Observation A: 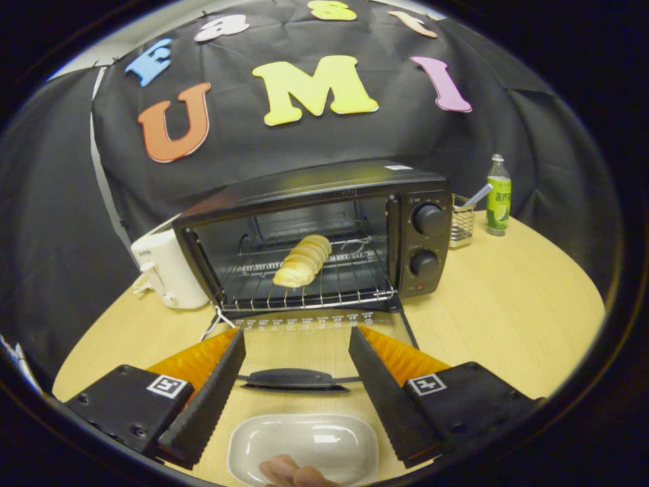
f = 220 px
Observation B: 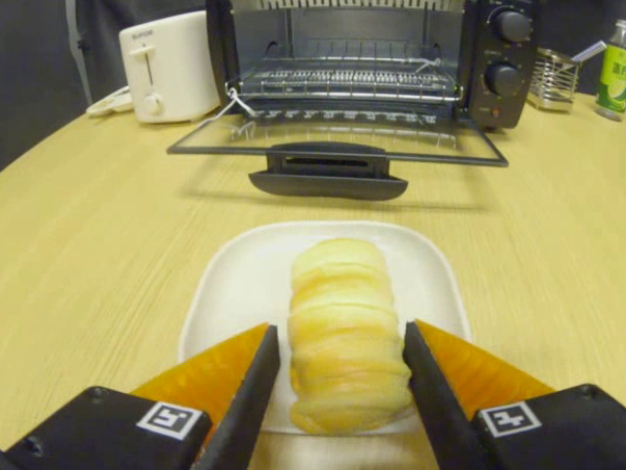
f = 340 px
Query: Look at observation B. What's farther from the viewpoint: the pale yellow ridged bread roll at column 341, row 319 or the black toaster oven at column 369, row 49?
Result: the black toaster oven
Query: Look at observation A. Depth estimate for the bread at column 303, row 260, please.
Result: ~267mm
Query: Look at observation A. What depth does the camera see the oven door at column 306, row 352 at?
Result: ~229mm
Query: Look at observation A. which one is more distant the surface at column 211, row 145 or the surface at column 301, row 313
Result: the surface at column 211, row 145
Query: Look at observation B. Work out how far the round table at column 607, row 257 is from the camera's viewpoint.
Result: ~172mm
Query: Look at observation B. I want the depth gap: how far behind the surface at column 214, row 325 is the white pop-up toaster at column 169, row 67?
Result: ~160mm
